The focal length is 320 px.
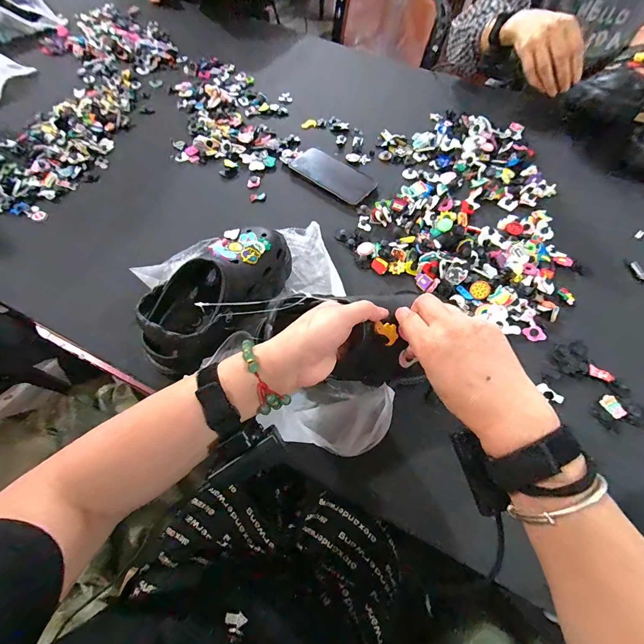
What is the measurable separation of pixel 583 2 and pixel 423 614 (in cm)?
133.8

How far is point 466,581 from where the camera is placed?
0.588 m

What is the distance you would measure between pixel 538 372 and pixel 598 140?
1.795 feet

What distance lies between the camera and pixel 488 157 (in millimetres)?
661

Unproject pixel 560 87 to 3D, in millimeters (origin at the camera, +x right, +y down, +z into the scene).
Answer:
(387, -380, 549)

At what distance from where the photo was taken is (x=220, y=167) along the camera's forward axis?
623 millimetres

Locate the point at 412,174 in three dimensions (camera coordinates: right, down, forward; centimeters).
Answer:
(17.0, -27.8, 62.7)

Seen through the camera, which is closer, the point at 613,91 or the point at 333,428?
the point at 333,428

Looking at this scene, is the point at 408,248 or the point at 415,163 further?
the point at 415,163

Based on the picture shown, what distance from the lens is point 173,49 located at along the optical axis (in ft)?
2.700

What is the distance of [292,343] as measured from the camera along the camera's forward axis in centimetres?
28.9

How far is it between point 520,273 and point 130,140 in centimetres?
76.5

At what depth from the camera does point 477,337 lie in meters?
0.270

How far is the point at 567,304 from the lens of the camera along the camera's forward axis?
1.606ft

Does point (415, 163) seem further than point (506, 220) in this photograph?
Yes

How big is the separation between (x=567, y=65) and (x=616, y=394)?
504 mm

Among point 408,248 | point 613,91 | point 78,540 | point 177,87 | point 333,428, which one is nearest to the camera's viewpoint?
point 78,540

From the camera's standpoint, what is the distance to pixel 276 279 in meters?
0.453

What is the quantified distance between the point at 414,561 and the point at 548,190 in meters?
0.760

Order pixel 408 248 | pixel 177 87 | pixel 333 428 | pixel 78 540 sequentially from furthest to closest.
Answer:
pixel 177 87 → pixel 408 248 → pixel 333 428 → pixel 78 540

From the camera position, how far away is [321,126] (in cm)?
70.2

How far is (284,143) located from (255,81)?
240 mm

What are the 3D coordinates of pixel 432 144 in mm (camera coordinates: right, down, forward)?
(218, -351, 660)
